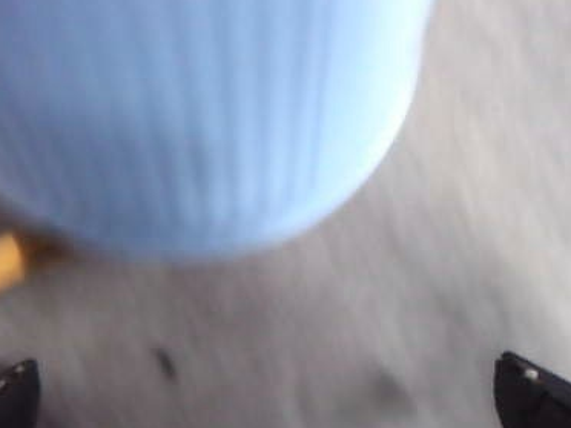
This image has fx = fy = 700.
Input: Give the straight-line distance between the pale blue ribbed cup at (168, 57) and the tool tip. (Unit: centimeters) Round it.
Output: It's 7 cm.
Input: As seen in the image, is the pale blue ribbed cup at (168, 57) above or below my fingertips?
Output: In the image, the pale blue ribbed cup at (168, 57) is above the fingertips.
